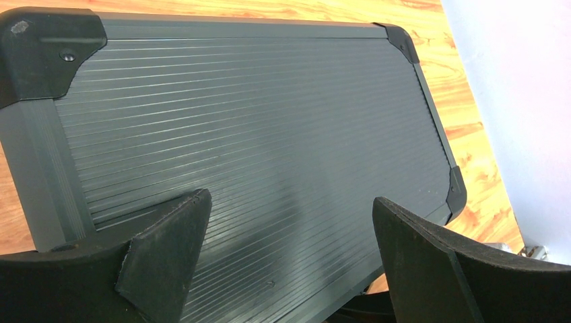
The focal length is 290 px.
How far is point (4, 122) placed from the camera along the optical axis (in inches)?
4.68

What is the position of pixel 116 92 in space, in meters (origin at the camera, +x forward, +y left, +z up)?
(0.138, 0.083, 0.035)

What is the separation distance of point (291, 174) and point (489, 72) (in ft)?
2.118

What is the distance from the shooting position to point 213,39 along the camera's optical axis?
0.567 feet

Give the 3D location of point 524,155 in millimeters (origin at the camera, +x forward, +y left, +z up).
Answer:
(603, -491, 18)

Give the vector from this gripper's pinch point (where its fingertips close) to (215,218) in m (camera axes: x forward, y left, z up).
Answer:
(0.003, 0.039, -0.010)

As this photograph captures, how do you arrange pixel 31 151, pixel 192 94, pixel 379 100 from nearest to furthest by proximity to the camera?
pixel 31 151
pixel 192 94
pixel 379 100

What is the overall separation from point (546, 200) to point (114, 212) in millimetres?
763

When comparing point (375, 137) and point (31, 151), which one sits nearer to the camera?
point (31, 151)

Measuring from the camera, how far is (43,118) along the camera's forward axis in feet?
0.395

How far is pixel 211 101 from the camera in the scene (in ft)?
0.539

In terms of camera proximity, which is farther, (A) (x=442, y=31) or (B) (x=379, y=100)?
(A) (x=442, y=31)

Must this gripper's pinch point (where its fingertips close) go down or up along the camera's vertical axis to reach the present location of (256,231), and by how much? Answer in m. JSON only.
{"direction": "down", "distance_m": 0.019}

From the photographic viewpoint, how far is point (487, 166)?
0.554 m

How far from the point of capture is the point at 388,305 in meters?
0.198

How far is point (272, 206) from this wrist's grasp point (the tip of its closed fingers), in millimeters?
26

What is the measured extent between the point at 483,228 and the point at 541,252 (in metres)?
0.222

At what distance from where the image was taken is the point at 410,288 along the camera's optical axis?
0.327 feet

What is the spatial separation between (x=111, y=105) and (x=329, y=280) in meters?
0.157

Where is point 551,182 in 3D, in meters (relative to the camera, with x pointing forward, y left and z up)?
(0.577, -0.525, -0.035)

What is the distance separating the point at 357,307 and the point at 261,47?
192mm

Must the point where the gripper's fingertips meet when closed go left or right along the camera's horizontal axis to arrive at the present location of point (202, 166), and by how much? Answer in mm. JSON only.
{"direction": "left", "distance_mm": 46}

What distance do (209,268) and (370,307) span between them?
0.403ft

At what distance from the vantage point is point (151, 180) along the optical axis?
0.456ft

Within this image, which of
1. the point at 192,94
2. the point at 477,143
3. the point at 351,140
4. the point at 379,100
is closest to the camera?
the point at 192,94

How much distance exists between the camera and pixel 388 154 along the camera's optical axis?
24.1 cm

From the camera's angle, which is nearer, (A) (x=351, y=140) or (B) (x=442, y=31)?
(A) (x=351, y=140)
